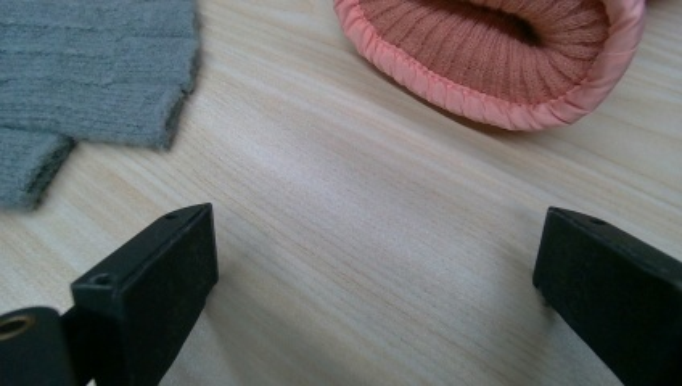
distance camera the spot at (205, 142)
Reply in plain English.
The spot at (205, 142) is at a depth of 0.122 metres.
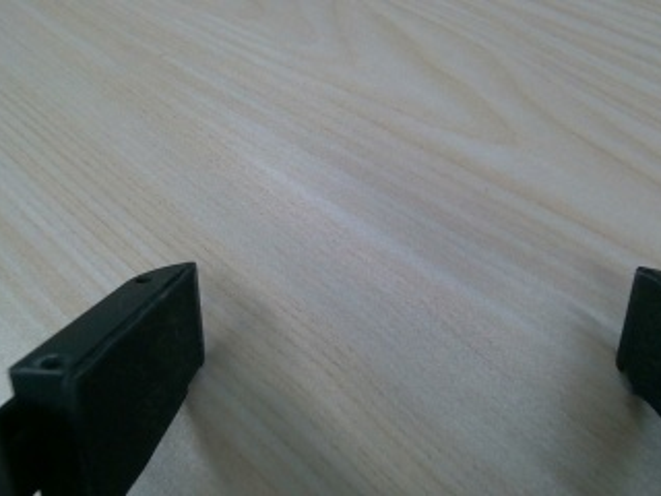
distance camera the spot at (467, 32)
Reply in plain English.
The spot at (467, 32) is at a depth of 0.143 metres.
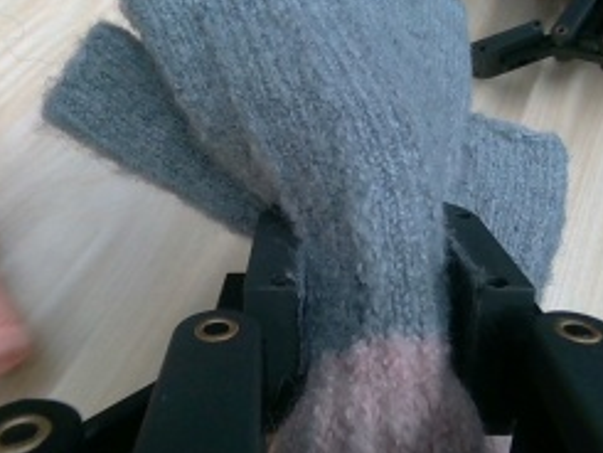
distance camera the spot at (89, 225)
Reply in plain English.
The spot at (89, 225) is at a depth of 0.199 metres.
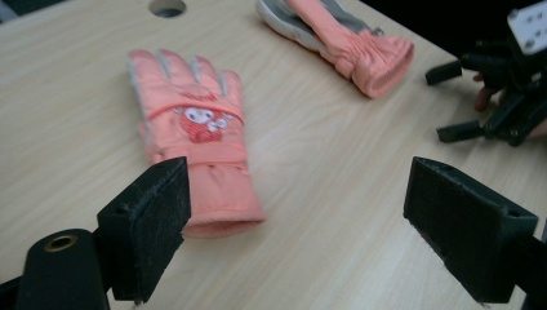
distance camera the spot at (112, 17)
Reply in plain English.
The spot at (112, 17) is at a depth of 0.354 metres.
